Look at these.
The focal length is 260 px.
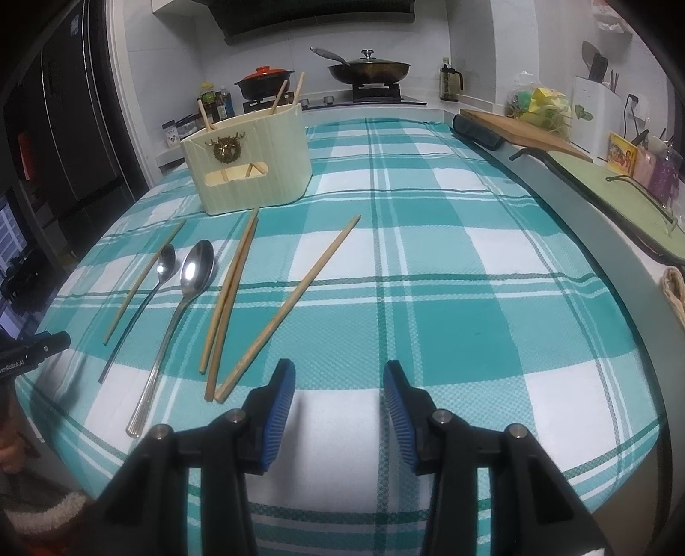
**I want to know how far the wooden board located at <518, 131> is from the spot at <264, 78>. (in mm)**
898 mm

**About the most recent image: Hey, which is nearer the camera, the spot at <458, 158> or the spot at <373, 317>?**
the spot at <373, 317>

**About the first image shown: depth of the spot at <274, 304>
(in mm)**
211 mm

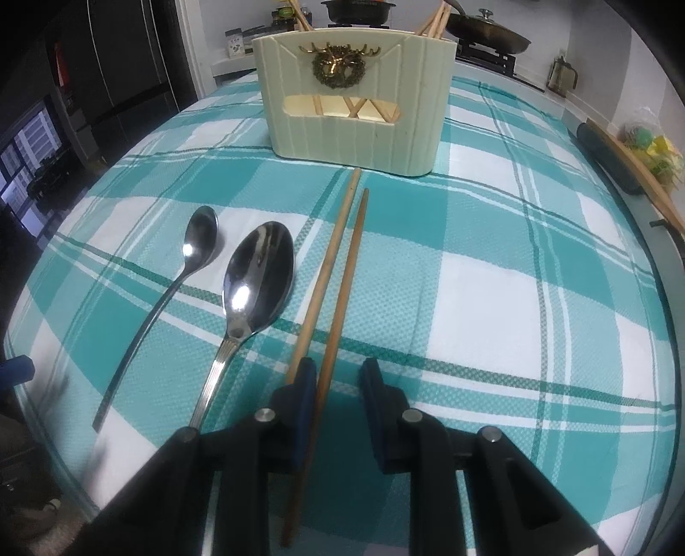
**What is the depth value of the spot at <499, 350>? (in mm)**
126 mm

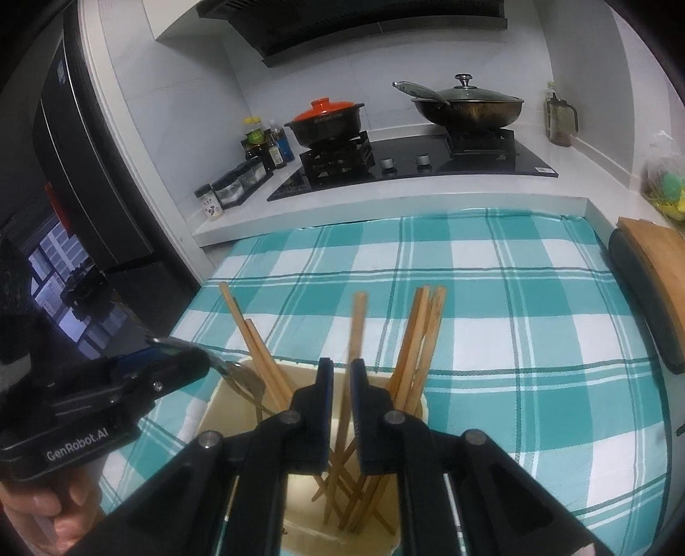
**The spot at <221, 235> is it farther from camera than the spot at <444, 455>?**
yes

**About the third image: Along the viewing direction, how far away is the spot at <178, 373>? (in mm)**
121 mm

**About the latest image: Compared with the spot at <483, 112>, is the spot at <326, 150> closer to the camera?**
no

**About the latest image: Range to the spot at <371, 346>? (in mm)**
330 mm

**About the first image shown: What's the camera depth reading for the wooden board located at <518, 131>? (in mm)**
336 mm

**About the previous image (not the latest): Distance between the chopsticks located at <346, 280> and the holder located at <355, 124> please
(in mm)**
128 mm

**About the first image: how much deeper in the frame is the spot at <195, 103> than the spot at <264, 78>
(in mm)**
160 mm

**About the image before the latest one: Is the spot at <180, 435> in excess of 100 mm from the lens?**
no

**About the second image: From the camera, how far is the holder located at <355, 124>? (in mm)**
175 mm

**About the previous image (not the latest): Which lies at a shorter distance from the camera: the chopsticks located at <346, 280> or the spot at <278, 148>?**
the chopsticks located at <346, 280>

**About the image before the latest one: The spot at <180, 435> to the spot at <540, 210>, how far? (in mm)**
299 mm

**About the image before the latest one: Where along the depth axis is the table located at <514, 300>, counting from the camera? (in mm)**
142 mm

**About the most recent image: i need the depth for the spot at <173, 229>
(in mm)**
638 mm

